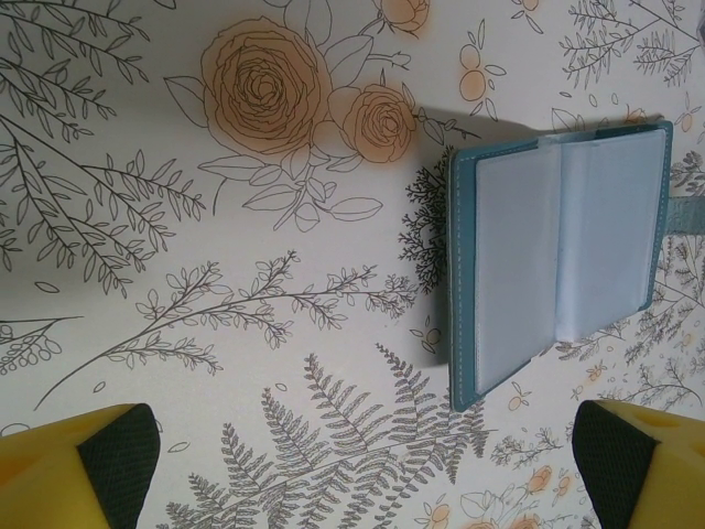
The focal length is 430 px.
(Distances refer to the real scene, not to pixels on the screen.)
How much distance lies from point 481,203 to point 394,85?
52mm

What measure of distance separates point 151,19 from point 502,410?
0.712 ft

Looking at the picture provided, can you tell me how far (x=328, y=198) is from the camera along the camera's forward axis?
14.8 centimetres

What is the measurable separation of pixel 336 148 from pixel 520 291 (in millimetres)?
101

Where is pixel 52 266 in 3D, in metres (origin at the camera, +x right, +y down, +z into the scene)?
(-0.083, 0.000, 0.116)

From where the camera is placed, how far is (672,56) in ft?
0.698

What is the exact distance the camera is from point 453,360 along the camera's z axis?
0.561ft

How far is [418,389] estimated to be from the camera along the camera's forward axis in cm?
18.8

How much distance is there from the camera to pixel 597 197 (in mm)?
196

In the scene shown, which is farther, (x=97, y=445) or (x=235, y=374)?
(x=235, y=374)

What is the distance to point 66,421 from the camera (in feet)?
0.268

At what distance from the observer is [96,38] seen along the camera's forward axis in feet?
0.357

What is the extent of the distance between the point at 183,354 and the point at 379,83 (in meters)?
0.111

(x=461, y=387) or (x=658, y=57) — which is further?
(x=658, y=57)

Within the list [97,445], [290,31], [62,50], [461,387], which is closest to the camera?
[97,445]

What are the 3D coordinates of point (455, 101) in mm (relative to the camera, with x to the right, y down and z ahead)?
(38, -62, 162)

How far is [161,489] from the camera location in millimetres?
145
